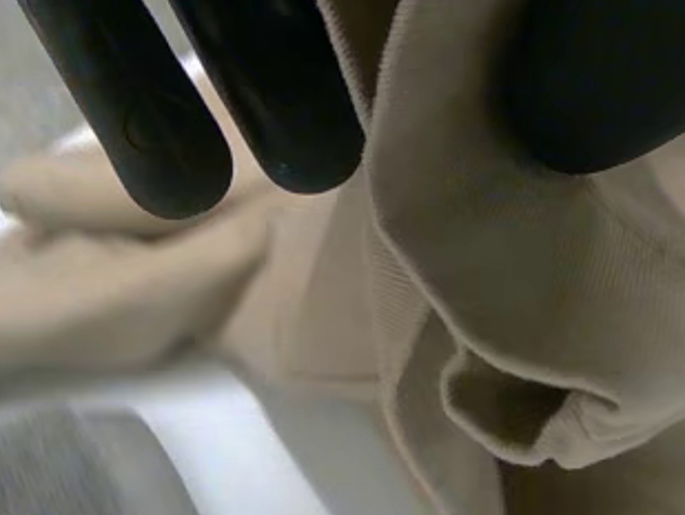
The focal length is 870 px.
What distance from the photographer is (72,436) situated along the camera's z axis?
1.050ft

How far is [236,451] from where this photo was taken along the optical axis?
30.1cm

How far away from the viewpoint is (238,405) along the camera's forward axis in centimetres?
31.9

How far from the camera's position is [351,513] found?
25.9 centimetres

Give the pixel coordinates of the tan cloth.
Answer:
[586,305]

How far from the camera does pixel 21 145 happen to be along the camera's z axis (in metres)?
0.693
